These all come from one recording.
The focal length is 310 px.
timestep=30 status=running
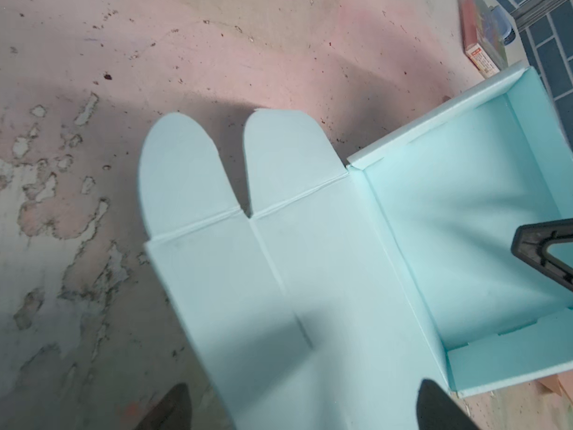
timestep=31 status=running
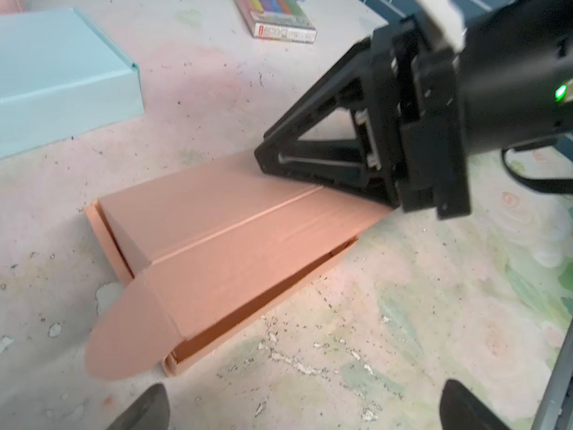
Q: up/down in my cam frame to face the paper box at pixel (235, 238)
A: up
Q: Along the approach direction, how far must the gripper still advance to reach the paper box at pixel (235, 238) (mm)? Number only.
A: 62
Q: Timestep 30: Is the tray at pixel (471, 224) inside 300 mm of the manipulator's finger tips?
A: yes
